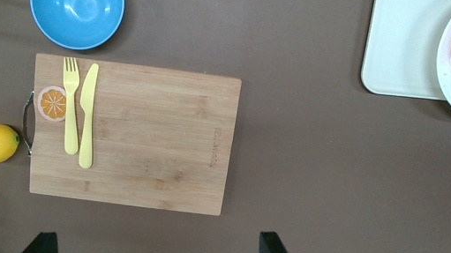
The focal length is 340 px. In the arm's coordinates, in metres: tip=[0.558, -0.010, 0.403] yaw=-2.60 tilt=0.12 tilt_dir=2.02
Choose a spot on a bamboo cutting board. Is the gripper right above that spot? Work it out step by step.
Bamboo cutting board: at (163, 124)
Spot straight below the gripper: (177, 96)
Gap right in the image ≈ -0.024 m
Gap up in the image ≈ -0.045 m
Image right, in the arm's axes = (cos(yaw), sin(yaw)) = (cos(-2.60), sin(-2.60)) = (-0.857, -0.516)
Image up, in the arm's axes = (-sin(yaw), cos(yaw)) = (0.516, -0.857)
Move = gap right * image right + gap up * image up = -0.024 * (-0.857, -0.516) + (-0.045) * (0.516, -0.857) = (-0.003, 0.051) m
New position = tip + move = (0.558, -0.010) + (-0.003, 0.051) = (0.555, 0.041) m
Length of the move = sqrt((-0.003)^2 + 0.051^2) = 0.051 m
Lined up (within 0.02 m)? 0.051 >= 0.02, so no
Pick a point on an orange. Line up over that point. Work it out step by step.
Orange: at (51, 100)
Spot straight below the gripper: (177, 96)
Gap right in the image ≈ -0.203 m
Gap up in the image ≈ 0.000 m
Image right, in the arm's axes = (cos(yaw), sin(yaw)) = (cos(-2.60), sin(-2.60)) = (-0.857, -0.516)
Image up, in the arm's axes = (-sin(yaw), cos(yaw)) = (0.516, -0.857)
Move = gap right * image right + gap up * image up = -0.203 * (-0.857, -0.516) + 0.000 * (0.516, -0.857) = (0.174, 0.105) m
New position = tip + move = (0.558, -0.010) + (0.174, 0.105) = (0.732, 0.095) m
Length of the move = sqrt(0.174^2 + 0.105^2) = 0.203 m
Lined up before the move (within 0.02 m)? 0.203 >= 0.02, so no
